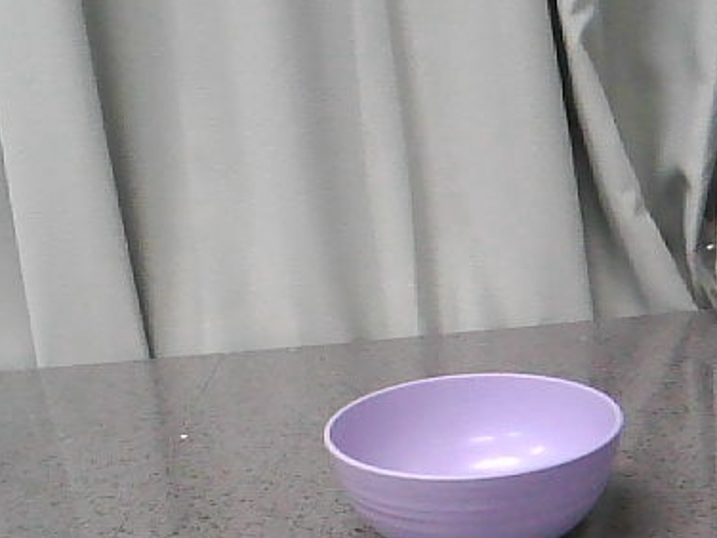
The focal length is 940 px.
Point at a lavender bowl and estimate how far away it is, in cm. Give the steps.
Location: (449, 493)
Edge pixels: (334, 467), (611, 467)
Size in the image = 611 - 334 = 277 px
Physical size ≈ 11.5 cm
Depth = focal length · physical size / size in the image = 940 · 11.5 / 277 = 39.0 cm
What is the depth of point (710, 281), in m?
0.757
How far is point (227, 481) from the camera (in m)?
0.525
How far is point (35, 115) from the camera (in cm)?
73.1
